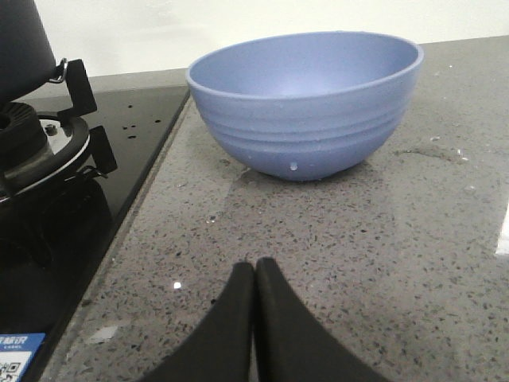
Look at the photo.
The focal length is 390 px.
Prompt: Looking at this frame, how far are the fingertips from the blue bowl located at (299, 107), in m? Roughly is fine. Return JSON.
Response: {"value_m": 0.10}

